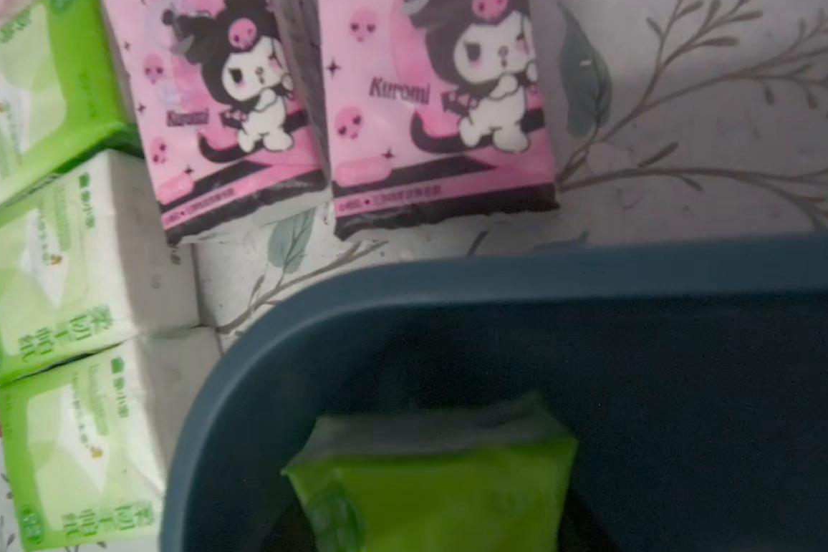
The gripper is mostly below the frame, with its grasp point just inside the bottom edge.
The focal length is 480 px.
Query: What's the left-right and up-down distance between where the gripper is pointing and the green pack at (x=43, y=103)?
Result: left: 12 centimeters and up: 6 centimeters
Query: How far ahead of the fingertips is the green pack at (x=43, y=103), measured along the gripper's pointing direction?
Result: 9 centimeters
